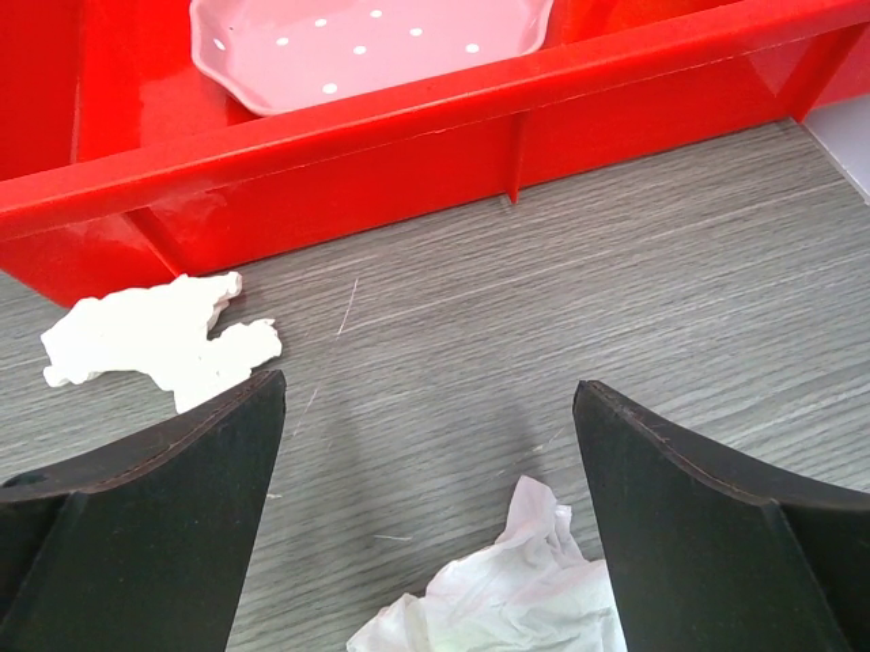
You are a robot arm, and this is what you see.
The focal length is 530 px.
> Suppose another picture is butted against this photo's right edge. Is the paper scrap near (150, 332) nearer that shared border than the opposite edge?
no
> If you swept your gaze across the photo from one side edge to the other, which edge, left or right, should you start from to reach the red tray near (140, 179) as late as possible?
right
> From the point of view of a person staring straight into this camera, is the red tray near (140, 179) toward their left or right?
right
